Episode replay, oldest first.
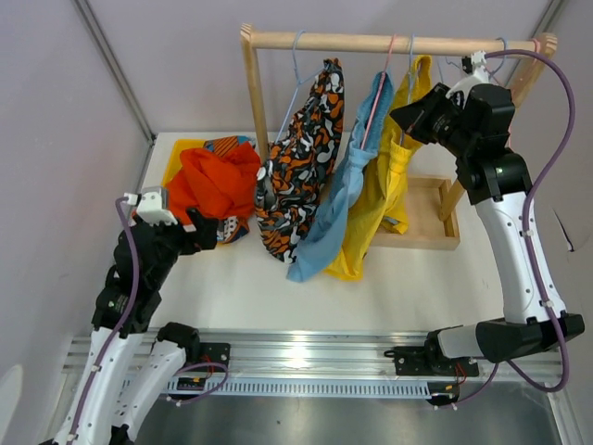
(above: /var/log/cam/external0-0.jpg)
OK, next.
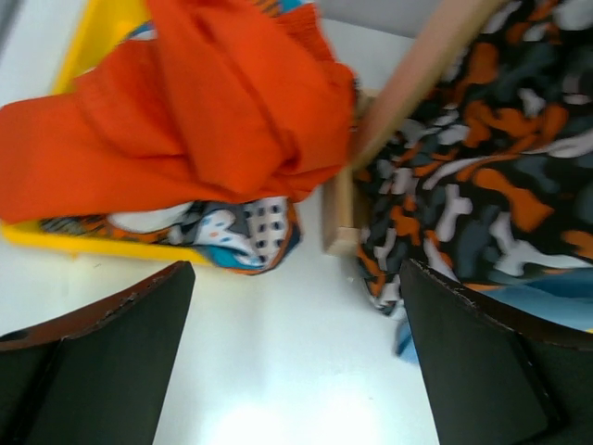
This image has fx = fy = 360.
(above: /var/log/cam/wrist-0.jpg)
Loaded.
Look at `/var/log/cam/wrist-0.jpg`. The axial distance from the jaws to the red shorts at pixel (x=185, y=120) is 19 cm.
